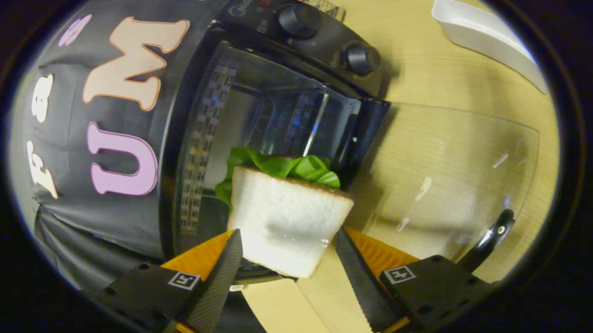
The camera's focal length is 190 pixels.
How much more remote from the camera is the sandwich near x=285, y=221 than the spot at x=202, y=75?
A. 0.042 m
B. 0.028 m
A. 0.042 m
which is nearer, the spot at x=333, y=77 or the spot at x=371, y=106
A. the spot at x=371, y=106
B. the spot at x=333, y=77
B. the spot at x=333, y=77
Which is the far one, the table near x=423, y=60 or the spot at x=326, y=273?
A. the table near x=423, y=60
B. the spot at x=326, y=273
B. the spot at x=326, y=273
